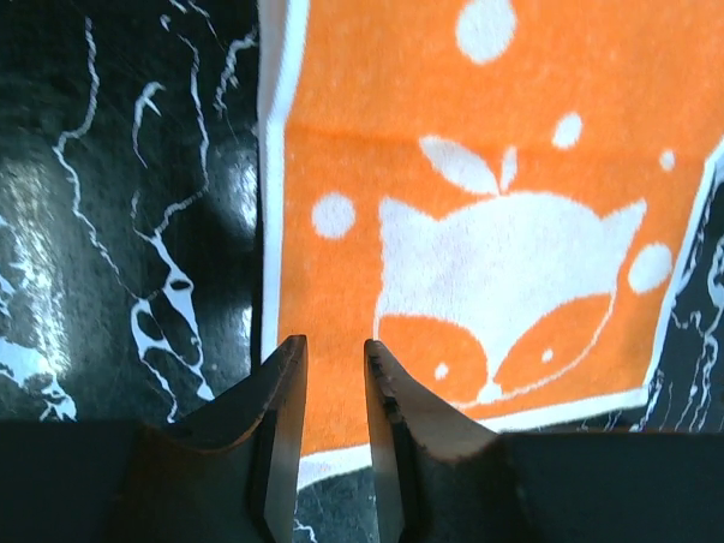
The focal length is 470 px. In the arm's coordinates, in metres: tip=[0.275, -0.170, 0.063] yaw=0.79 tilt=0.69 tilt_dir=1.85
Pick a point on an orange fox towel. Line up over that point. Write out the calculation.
Orange fox towel: at (488, 168)
Where the gripper would land: (294, 310)
Gap right in the picture ≈ 0.087 m
Gap up in the picture ≈ 0.057 m
Picture right, in the arm's axes = (cos(yaw), sin(yaw)) = (cos(0.79), sin(0.79)) = (0.704, 0.710)
Picture up, in the arm's axes = (-sin(yaw), cos(yaw)) = (-0.710, 0.704)
Move = gap right × picture right + gap up × picture up = 0.087 × (0.704, 0.710) + 0.057 × (-0.710, 0.704) = (0.021, 0.102) m
Goal = tip + move = (0.275, -0.170) + (0.021, 0.102) = (0.296, -0.068) m
Distance to move = √(0.021² + 0.102²) = 0.104 m
Lined up before moving (within 0.02 m)? 0.104 ≥ 0.02, so no
